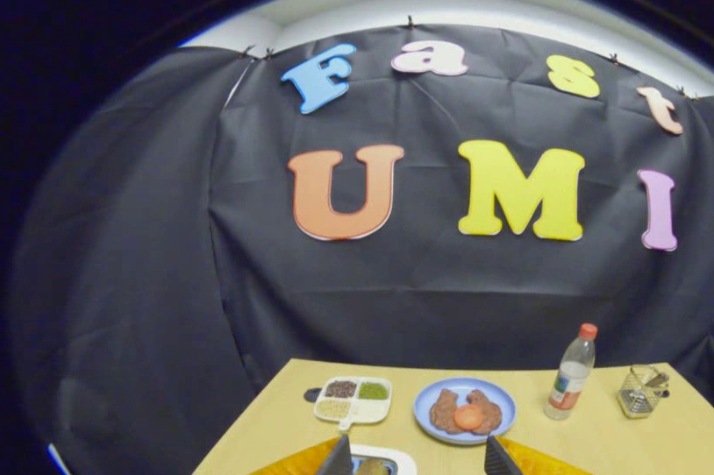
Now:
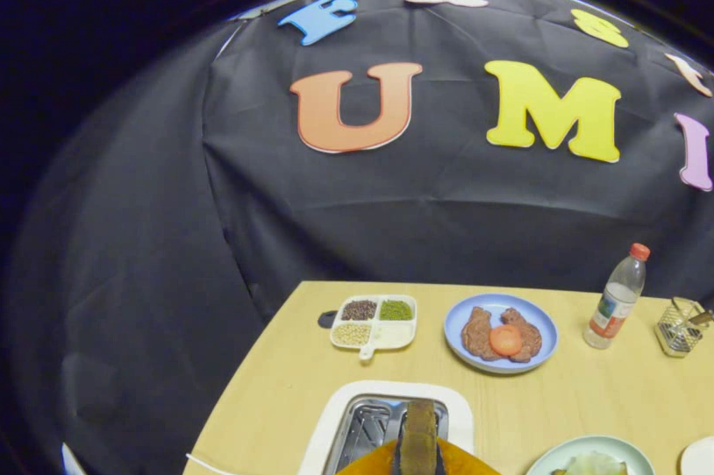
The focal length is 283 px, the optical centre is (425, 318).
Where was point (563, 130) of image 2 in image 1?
[528, 212]
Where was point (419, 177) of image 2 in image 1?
[398, 268]
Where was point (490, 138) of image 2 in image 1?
[462, 227]
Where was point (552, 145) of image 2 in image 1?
[518, 229]
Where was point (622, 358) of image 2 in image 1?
[579, 426]
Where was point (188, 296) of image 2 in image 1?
[187, 356]
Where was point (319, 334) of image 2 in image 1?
[304, 406]
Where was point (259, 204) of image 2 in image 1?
[256, 281]
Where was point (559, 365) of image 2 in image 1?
[517, 436]
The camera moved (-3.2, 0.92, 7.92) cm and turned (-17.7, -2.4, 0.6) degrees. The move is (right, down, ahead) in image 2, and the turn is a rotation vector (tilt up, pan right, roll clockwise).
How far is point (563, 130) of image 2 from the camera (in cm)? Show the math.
Same point in image 1: (528, 212)
Lens distortion: too large to triangulate
Depth ≈ 46.8 cm
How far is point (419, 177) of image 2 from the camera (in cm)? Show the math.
Same point in image 1: (398, 268)
Lens distortion: too large to triangulate
Depth ≈ 59.1 cm
